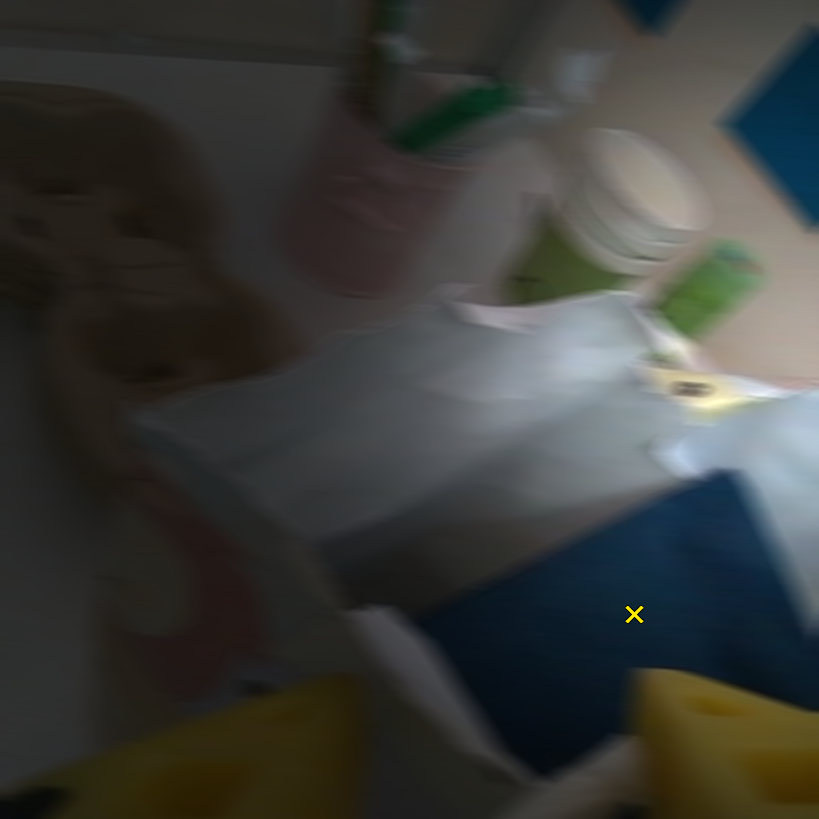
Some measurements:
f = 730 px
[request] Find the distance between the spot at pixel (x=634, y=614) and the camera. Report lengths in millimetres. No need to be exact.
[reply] 204
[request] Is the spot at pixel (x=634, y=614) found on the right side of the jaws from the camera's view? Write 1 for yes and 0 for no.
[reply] 1
